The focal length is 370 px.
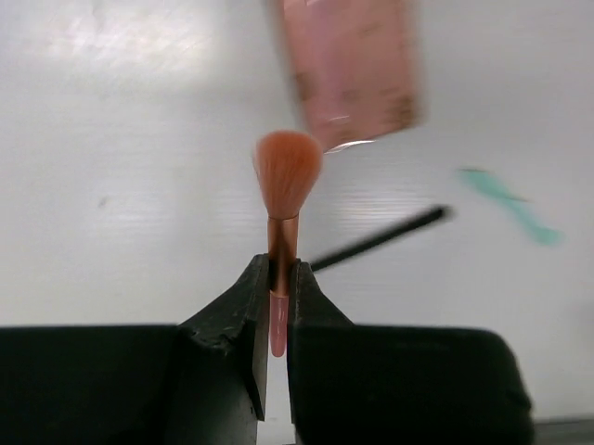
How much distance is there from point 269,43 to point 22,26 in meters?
0.117

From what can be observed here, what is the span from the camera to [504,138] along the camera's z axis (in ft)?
0.769

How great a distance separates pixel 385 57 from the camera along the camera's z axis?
20.0 centimetres

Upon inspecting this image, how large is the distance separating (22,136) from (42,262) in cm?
8.3

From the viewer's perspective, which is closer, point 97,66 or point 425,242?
point 97,66

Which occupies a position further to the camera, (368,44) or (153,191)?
(153,191)

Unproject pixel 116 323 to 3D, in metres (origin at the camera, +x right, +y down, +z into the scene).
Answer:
(-0.132, 0.071, 0.265)

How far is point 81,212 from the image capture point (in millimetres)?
220

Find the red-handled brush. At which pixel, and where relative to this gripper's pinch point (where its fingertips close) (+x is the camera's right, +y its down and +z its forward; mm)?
(285, 176), offset (3, -32, -39)

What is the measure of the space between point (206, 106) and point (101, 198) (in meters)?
0.086

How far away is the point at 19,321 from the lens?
253 millimetres

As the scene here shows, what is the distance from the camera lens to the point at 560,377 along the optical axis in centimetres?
38.0

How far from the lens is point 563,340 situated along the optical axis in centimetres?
34.9

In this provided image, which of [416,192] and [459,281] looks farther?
[459,281]

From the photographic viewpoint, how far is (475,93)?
8.55 inches

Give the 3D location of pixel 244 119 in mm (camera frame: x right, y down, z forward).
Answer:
(-30, -61, 207)

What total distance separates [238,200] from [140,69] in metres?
0.090

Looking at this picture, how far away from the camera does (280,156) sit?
0.110 meters
